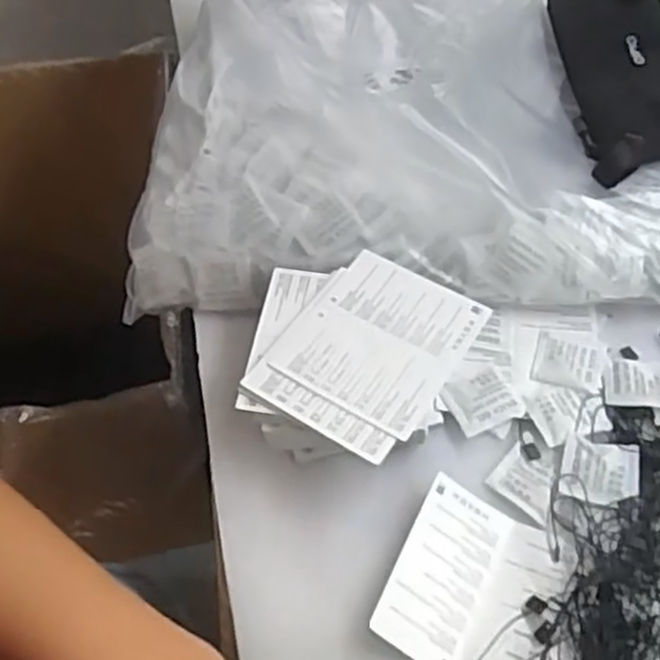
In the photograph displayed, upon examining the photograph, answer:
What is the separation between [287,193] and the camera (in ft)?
1.66

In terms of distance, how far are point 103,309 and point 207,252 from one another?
2.539 feet

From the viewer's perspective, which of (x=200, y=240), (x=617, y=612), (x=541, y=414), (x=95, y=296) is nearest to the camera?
(x=617, y=612)

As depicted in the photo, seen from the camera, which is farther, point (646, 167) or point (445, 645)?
point (646, 167)

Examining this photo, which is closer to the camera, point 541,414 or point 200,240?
point 541,414

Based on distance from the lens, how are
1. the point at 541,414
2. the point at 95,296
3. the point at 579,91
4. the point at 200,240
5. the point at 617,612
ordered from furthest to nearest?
the point at 95,296, the point at 579,91, the point at 200,240, the point at 541,414, the point at 617,612

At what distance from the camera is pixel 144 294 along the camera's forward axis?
53.7cm

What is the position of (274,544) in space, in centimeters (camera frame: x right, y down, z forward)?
(-2.9, 11.2, 43.4)

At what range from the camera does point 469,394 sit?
1.568ft

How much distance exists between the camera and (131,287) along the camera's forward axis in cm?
54.1

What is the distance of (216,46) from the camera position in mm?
596

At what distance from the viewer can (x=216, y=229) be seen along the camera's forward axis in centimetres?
51.2

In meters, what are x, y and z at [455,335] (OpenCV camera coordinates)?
(0.072, 0.002, 0.453)

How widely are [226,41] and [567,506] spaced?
1.357ft

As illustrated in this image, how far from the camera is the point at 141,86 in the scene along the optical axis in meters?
0.99

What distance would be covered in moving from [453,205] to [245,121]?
0.15 meters

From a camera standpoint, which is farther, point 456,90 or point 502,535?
point 456,90

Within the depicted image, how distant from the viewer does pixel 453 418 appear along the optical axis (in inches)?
18.66

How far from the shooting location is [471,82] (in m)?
0.53

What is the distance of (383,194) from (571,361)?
0.514 feet

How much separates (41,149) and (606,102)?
73.5cm

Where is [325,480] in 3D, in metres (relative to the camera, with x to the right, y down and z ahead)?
(-0.002, 0.084, 0.458)

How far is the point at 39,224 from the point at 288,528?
2.637 ft
